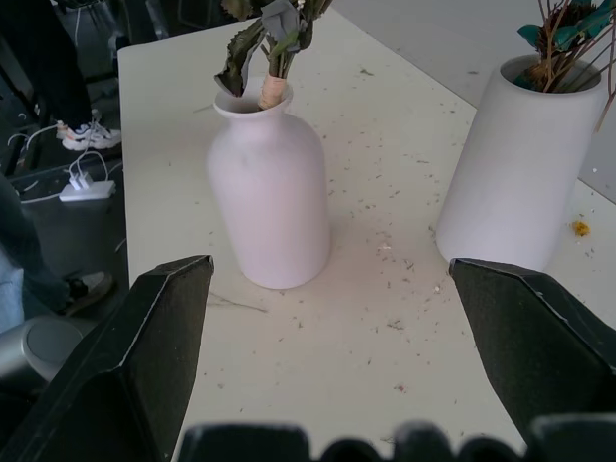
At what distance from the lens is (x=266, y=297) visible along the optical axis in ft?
0.974

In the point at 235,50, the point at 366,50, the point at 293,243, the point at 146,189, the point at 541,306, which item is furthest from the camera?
the point at 366,50

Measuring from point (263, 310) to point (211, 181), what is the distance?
0.336 feet

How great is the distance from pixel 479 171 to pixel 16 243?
3.399 ft

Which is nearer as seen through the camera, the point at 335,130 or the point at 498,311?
the point at 498,311

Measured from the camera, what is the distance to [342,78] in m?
0.534

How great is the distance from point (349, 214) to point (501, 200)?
13.9 cm

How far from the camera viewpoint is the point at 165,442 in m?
0.068

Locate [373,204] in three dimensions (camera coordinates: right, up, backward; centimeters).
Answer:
(6.0, 2.4, -35.9)

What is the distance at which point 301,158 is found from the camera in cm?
23.3

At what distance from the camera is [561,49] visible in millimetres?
188

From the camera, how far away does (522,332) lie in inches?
2.97

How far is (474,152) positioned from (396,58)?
381 millimetres

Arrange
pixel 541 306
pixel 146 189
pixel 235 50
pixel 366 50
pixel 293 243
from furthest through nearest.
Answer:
1. pixel 366 50
2. pixel 146 189
3. pixel 293 243
4. pixel 235 50
5. pixel 541 306

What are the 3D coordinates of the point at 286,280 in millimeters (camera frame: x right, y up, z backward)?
(-16, -37, -293)

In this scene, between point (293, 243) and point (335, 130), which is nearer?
point (293, 243)

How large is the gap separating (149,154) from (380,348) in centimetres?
33.3

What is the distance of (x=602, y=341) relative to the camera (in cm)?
6.3

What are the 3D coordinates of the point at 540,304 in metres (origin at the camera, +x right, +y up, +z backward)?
(0.042, -0.013, -0.071)

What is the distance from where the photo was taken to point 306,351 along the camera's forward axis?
26.5 centimetres

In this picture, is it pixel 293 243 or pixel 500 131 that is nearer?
pixel 500 131

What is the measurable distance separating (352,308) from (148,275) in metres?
0.226

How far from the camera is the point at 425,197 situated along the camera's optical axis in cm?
36.0
